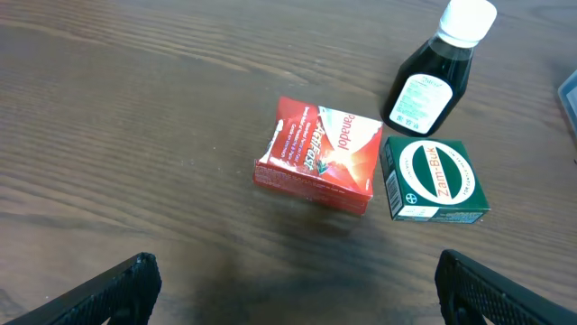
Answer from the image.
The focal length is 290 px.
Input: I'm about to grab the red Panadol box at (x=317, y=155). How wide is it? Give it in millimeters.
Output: I'd estimate 77 millimeters.
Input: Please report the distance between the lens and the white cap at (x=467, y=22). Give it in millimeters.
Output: I'd estimate 187 millimeters.
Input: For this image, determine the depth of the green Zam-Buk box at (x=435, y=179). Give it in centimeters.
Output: It's about 21.4 centimeters away.
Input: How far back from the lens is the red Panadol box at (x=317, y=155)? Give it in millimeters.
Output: 209 millimeters, roughly.
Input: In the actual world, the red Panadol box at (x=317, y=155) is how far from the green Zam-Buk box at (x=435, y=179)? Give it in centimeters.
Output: It's about 8.9 centimeters.
